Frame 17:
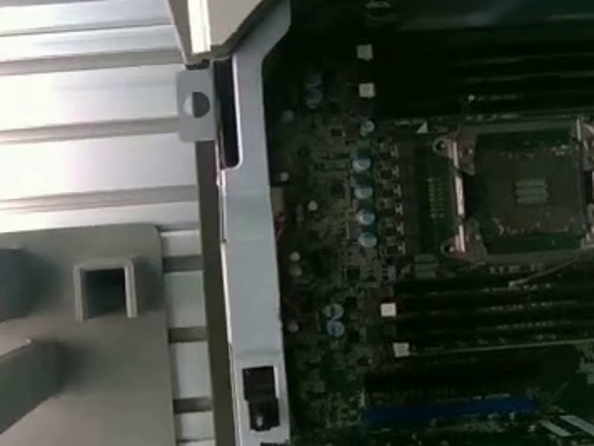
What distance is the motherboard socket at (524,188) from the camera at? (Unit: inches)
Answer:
14.5 in.
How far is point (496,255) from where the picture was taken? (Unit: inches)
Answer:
14.4 in.
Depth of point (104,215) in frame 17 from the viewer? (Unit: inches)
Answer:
14.5 in.
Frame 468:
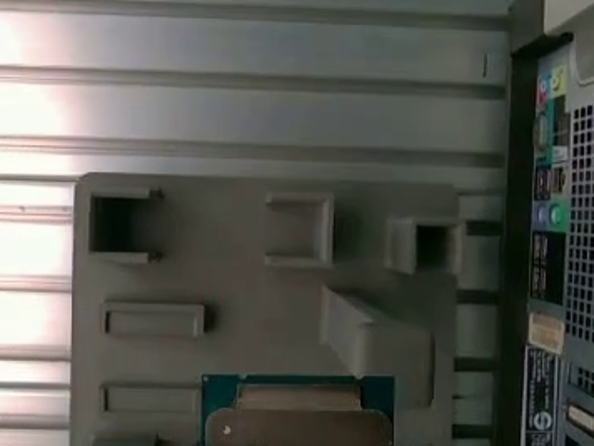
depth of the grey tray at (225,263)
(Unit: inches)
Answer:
14.6 in.
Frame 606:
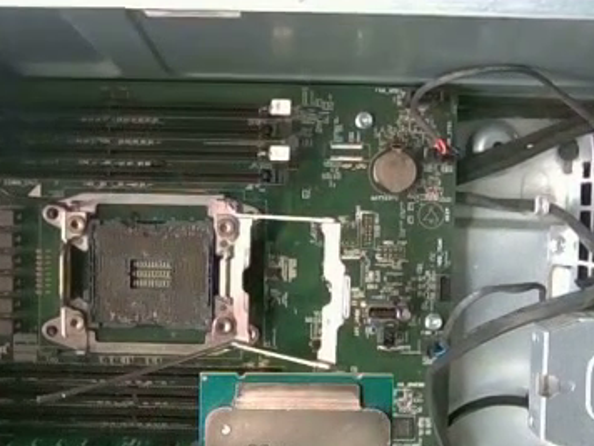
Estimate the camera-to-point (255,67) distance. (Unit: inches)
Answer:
11.2 in.
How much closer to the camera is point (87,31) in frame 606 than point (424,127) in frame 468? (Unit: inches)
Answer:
6.2 in.
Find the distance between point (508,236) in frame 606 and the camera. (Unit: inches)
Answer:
13.3 in.
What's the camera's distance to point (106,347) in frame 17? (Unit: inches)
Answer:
14.2 in.
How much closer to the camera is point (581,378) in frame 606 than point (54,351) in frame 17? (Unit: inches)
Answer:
4.5 in.
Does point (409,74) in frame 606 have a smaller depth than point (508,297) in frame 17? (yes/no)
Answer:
Yes.
